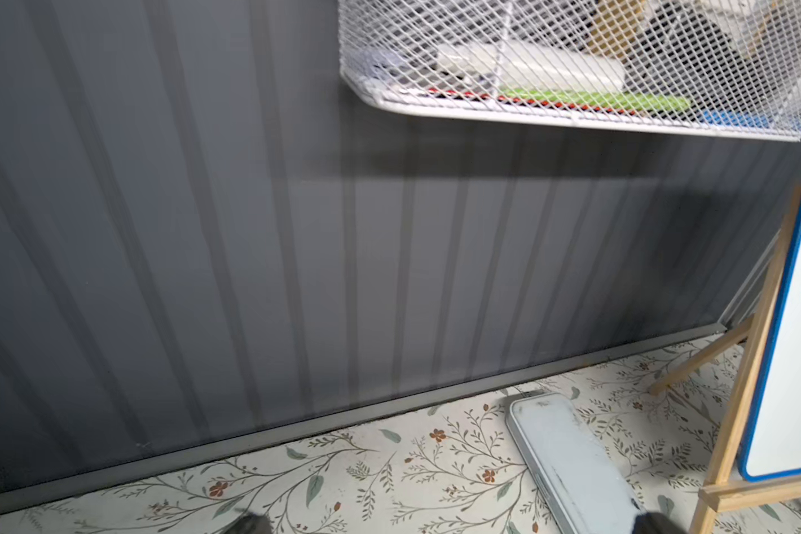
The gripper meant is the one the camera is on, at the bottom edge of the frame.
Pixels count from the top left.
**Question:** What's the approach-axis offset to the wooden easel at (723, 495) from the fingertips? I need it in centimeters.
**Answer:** 18.4 centimeters

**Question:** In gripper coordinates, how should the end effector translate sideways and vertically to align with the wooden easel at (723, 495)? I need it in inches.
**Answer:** 10.2 inches to the right and 8.3 inches down

